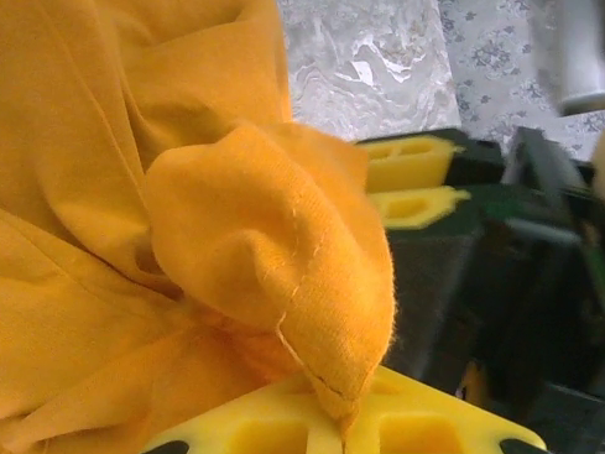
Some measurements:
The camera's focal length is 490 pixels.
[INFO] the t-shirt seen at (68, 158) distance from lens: 16.6 centimetres
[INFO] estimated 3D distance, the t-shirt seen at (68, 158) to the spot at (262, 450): 13.0 centimetres
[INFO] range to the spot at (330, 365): 7.1 centimetres
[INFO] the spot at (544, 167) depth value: 13.1 centimetres
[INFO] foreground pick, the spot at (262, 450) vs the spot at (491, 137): the spot at (262, 450)
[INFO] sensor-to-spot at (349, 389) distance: 7.1 centimetres
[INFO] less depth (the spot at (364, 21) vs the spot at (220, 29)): the spot at (220, 29)
